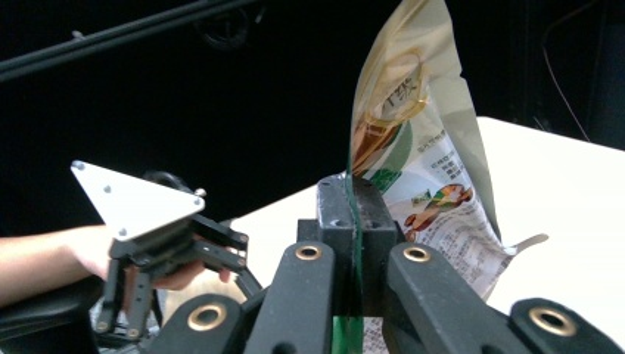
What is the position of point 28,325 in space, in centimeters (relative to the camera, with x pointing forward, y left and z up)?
(35.1, 31.1, -16.3)

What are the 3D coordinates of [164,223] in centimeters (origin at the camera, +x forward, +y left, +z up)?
(22.7, 10.5, -3.3)

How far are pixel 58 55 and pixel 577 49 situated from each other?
1551 mm

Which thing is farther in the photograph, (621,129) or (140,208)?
(621,129)

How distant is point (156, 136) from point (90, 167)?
0.806 m

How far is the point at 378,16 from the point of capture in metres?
1.008

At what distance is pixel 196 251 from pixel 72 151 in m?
0.888

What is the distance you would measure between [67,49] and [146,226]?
2.709ft

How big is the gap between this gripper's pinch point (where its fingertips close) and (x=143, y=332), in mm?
215

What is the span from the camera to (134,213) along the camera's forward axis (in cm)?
22.4

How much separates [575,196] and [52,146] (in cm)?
117.8

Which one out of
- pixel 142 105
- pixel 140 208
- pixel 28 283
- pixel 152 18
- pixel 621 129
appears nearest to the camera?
pixel 140 208

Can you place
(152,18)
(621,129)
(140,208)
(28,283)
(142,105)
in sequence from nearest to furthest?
(140,208)
(28,283)
(152,18)
(142,105)
(621,129)

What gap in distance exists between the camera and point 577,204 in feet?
1.126

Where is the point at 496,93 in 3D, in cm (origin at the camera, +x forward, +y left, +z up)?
(126.5, -73.0, 33.0)

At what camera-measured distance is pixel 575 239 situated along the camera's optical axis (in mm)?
307

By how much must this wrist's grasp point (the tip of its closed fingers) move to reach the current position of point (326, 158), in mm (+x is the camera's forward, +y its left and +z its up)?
(1033, -42, 72)

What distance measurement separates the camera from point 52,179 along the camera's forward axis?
94.7cm

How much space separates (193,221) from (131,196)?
68 mm

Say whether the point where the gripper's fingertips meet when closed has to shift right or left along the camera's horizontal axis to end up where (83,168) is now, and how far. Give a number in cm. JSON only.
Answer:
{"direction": "left", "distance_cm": 17.5}

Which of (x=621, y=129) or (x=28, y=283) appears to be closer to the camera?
(x=28, y=283)

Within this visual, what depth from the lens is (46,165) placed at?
927 mm

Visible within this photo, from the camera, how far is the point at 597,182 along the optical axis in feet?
1.189

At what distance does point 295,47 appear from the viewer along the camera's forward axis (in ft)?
3.189

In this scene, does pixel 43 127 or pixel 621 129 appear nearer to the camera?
pixel 43 127

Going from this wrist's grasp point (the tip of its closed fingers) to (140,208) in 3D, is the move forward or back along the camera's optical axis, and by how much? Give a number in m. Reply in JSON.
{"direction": "forward", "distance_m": 0.114}

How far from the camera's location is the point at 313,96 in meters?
1.047
